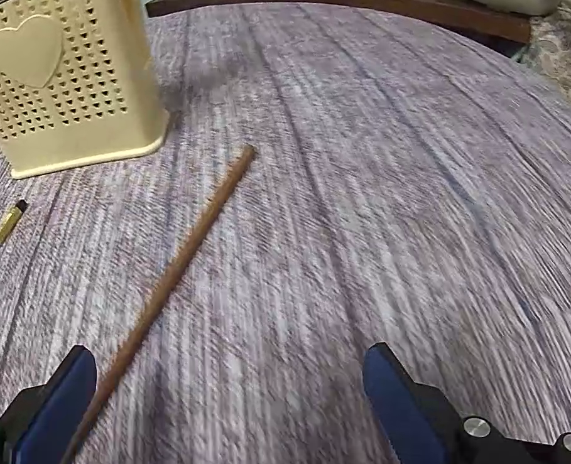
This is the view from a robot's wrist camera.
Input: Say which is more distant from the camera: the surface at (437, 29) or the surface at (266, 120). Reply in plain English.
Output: That's the surface at (437, 29).
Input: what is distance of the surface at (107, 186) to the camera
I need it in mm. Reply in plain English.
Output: That's 232 mm.
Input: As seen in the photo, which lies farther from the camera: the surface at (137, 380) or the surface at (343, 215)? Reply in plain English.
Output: Looks like the surface at (343, 215).
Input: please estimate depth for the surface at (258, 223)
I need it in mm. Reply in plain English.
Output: It's roughly 200 mm from the lens.
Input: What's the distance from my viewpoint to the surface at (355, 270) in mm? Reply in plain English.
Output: Somewhere near 176 mm.
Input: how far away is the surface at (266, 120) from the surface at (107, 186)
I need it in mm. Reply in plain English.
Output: It's about 121 mm.
